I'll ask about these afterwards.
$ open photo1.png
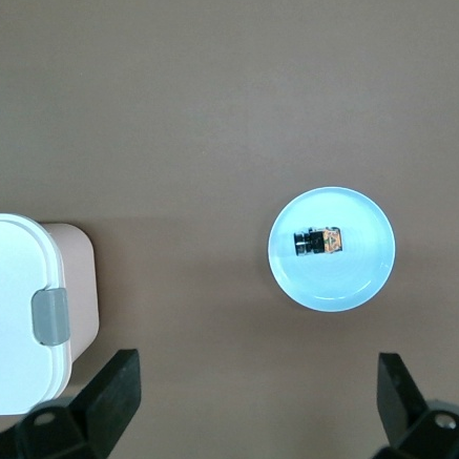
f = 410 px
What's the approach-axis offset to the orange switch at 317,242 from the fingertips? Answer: ~42.3 cm.
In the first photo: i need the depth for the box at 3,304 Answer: ~46.0 cm.
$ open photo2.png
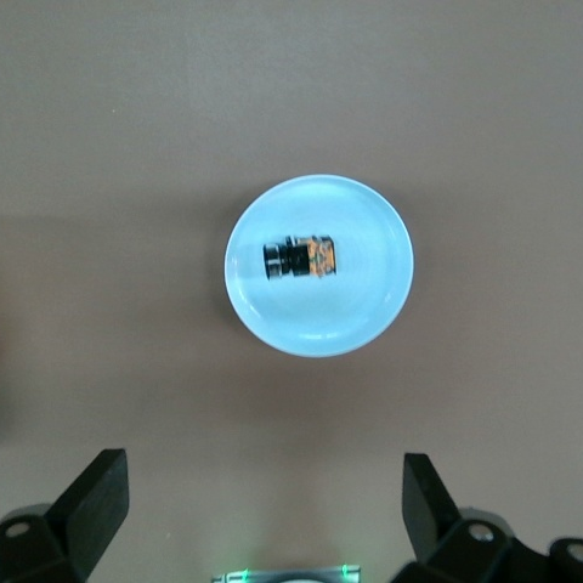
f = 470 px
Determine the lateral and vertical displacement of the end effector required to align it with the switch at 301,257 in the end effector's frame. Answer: Right 1.5 cm; up 6.0 cm.
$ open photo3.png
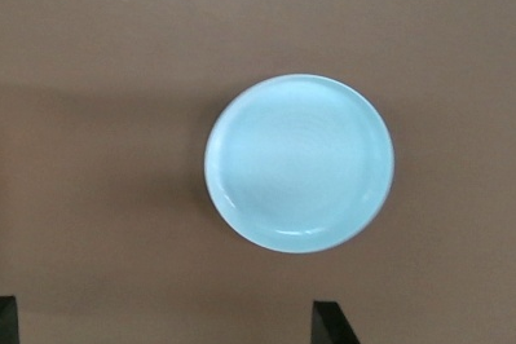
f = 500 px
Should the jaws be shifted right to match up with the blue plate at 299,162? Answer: Yes.
